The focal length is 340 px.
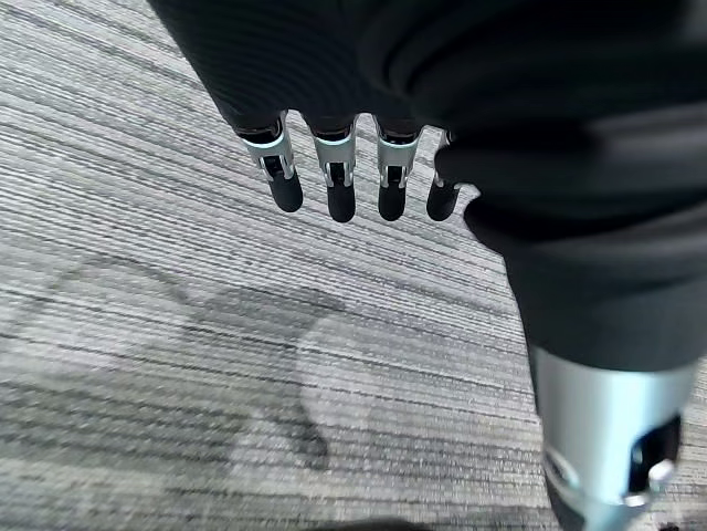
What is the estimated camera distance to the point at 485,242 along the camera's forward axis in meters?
0.07

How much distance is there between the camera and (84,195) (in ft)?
0.88

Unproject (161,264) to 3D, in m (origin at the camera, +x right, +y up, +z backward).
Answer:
(-0.155, 0.016, -0.270)

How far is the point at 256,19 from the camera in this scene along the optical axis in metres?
0.06

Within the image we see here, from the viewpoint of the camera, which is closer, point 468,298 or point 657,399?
point 657,399

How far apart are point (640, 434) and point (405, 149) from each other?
0.12 metres

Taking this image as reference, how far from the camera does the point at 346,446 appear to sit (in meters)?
0.27

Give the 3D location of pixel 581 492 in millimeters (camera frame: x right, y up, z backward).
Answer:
(50, -47, -78)

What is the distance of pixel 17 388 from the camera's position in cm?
20.4

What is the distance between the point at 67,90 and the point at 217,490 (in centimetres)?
35.5

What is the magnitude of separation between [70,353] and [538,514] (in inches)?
15.91

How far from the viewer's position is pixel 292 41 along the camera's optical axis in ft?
0.22

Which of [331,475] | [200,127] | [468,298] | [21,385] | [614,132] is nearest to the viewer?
[614,132]

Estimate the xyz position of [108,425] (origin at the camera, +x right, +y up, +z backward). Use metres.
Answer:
(-0.157, -0.087, -0.216)

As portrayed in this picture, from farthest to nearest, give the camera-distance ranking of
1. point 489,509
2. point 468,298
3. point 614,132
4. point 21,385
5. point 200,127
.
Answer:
1. point 468,298
2. point 200,127
3. point 489,509
4. point 21,385
5. point 614,132

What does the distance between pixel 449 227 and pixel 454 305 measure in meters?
0.11

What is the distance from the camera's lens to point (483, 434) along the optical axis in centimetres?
33.5

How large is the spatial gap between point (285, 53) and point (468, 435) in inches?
13.35

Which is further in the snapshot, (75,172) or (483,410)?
(483,410)

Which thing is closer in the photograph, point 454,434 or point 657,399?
point 657,399

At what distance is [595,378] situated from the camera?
2.61 inches

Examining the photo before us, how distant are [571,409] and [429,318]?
0.976ft

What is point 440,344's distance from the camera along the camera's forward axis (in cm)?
35.9
